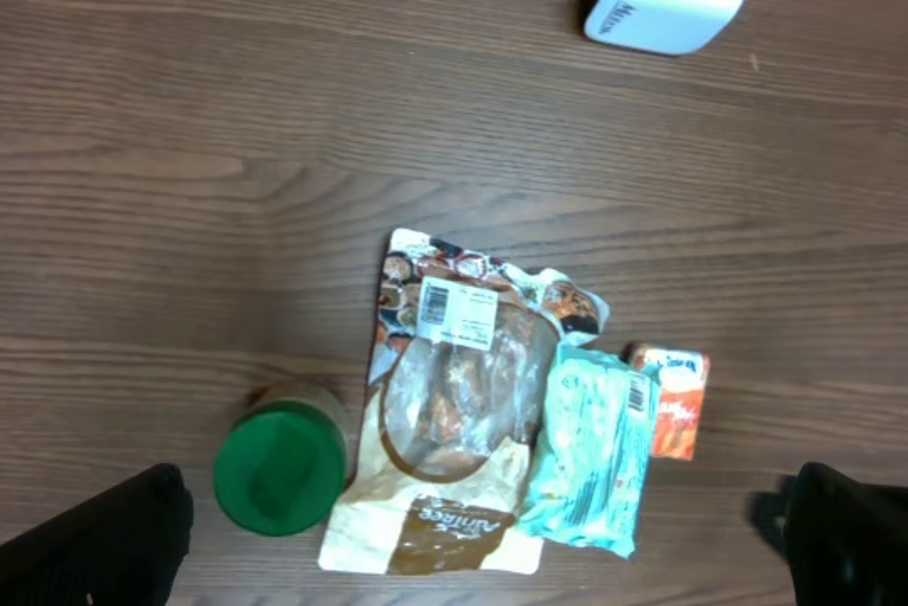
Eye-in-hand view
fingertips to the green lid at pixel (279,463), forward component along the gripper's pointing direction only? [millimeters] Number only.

142

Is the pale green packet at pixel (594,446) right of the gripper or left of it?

right

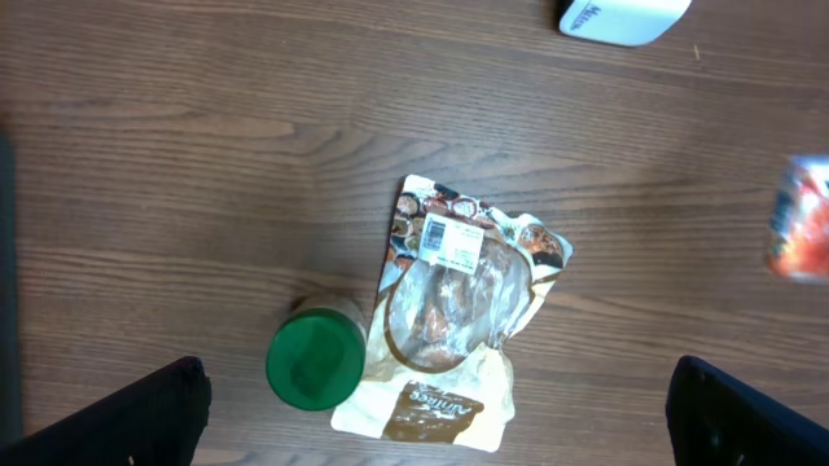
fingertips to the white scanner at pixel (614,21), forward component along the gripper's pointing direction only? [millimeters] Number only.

316

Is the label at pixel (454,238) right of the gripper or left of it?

right

